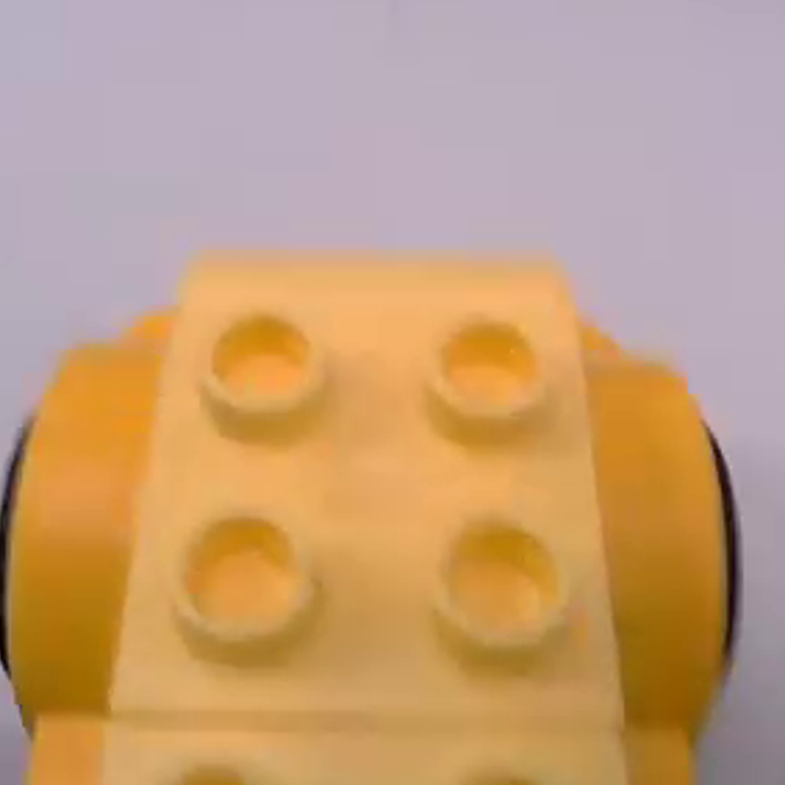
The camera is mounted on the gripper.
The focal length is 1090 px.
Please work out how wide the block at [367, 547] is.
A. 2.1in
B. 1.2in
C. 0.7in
B.
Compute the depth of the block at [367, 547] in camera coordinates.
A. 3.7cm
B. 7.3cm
B.
